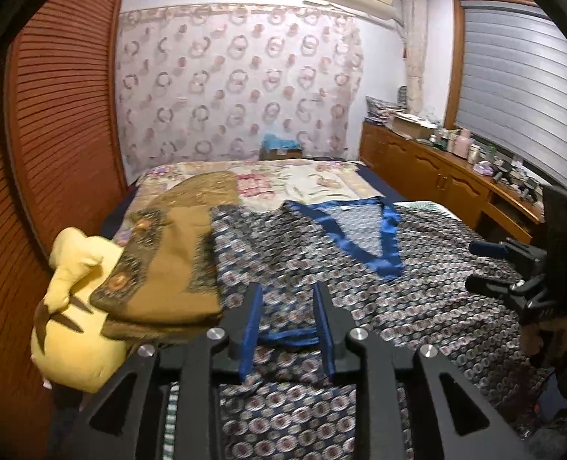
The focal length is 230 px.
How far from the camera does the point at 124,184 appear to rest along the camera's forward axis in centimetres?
103.4

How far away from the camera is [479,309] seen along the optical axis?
9.51 inches

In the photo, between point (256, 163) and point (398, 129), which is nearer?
point (256, 163)

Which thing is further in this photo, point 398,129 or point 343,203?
point 398,129

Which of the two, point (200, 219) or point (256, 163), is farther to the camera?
point (256, 163)

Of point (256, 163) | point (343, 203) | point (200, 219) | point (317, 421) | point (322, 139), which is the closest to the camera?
point (317, 421)

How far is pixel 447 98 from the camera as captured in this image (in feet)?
4.74

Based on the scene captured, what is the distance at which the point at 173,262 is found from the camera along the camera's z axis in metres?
0.27

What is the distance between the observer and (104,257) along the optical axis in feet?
1.40

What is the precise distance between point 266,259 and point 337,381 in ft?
0.83

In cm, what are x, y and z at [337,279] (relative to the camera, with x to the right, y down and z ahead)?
(7.5, 6.9, 31.3)

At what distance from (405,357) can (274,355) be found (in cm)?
18.2

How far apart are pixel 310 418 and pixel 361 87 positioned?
253.0 centimetres

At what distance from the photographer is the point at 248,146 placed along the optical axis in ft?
6.61

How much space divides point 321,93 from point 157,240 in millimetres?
2122

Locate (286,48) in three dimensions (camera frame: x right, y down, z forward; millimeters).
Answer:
(15, -1597, 1598)

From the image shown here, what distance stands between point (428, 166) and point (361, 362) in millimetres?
1854

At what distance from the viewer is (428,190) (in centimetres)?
152.3

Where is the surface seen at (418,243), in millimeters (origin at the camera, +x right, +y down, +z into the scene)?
(259, 26, 394)

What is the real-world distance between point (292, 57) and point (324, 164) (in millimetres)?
1100

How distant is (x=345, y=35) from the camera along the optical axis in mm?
1586

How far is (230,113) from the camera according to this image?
1.82m

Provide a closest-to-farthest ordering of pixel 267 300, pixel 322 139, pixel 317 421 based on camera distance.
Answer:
pixel 317 421 < pixel 267 300 < pixel 322 139
